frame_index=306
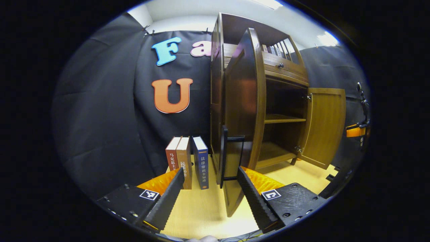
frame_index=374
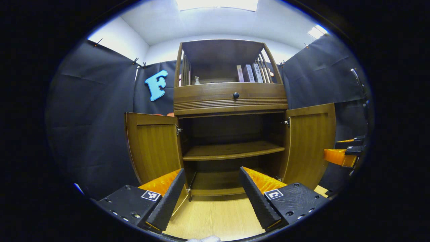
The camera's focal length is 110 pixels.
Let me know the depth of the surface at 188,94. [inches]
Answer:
It's roughly 17.5 inches from the lens.
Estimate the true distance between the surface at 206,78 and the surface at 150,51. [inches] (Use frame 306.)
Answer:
roughly 22.2 inches
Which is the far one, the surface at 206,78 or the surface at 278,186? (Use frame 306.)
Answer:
The surface at 206,78 sits farther back.
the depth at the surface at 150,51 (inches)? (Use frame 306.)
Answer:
22.5 inches from the camera.
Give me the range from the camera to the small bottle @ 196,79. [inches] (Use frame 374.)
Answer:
That's 29.4 inches.
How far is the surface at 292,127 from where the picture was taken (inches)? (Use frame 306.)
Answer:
Around 23.2 inches.
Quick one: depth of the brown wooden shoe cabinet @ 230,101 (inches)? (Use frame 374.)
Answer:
Somewhere near 17.3 inches.
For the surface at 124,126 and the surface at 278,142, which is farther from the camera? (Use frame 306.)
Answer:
The more distant is the surface at 278,142.
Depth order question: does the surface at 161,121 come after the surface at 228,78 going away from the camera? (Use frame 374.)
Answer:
no
